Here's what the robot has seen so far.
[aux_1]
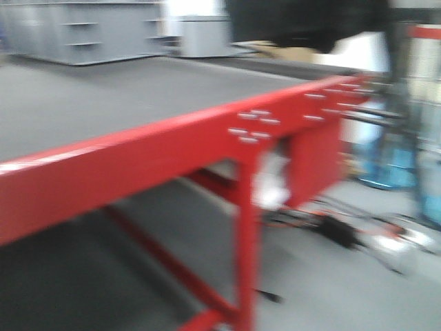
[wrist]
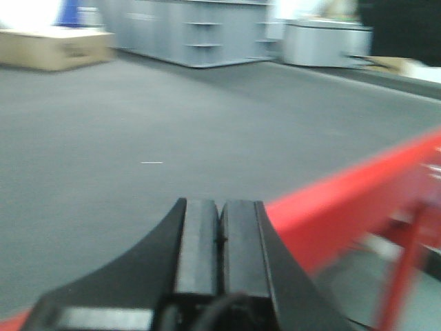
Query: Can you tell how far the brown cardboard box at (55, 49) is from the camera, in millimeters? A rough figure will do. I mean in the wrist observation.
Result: 944mm.
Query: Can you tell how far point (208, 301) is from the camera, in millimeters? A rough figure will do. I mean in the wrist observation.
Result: 67mm.
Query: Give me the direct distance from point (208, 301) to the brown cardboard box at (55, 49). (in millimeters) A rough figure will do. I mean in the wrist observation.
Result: 1027mm.
